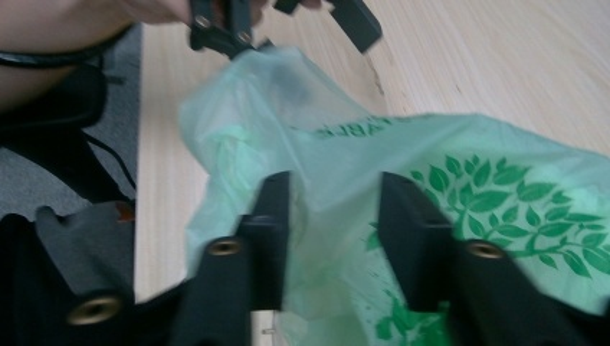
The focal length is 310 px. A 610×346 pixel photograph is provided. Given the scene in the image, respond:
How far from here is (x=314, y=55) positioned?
0.36 m

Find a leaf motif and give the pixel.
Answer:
(502, 195)

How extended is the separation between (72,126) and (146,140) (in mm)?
91

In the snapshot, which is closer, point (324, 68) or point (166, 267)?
point (166, 267)

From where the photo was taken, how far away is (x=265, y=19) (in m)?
0.39

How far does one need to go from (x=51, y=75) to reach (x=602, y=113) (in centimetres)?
54.2

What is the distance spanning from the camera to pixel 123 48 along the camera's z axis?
1.28 meters

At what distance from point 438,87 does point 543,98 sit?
105 millimetres

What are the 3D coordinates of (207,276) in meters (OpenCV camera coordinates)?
(-0.018, 0.020, 0.060)

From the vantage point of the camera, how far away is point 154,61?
36.7 cm

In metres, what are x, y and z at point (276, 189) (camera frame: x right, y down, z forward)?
(-0.008, 0.005, 0.093)

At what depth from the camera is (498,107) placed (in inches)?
12.53

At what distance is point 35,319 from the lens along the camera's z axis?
0.972 ft

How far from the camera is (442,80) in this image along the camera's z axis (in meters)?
0.34

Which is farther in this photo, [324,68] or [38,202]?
[38,202]

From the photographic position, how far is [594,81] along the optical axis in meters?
0.33

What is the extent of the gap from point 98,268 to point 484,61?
1.584ft

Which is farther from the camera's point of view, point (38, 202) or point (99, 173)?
point (38, 202)
